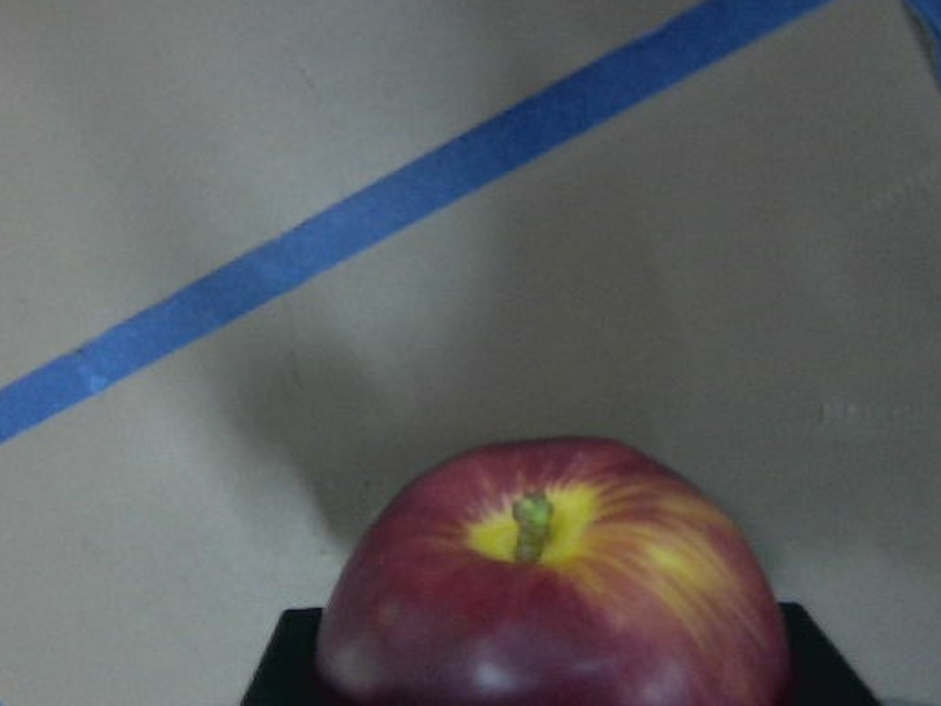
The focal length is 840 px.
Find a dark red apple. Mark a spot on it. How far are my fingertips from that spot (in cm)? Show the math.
Where the fingertips would meet: at (538, 637), depth ≈ 16.0 cm
Dark red apple: at (550, 605), depth ≈ 12.5 cm
Ahead = object depth − fingertip depth = 12.5 − 16.0 = -3.5 cm
Right of the fingertips ≈ -0.1 cm
Down from the fingertips ≈ -1.7 cm
Total distance = √(ahead² + right² + down²) = √((-3.5)² + (-0.1)² + (-1.7)²) = 3.9 cm
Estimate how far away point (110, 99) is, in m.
0.157
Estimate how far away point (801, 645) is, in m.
0.133
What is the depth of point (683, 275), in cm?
15.8
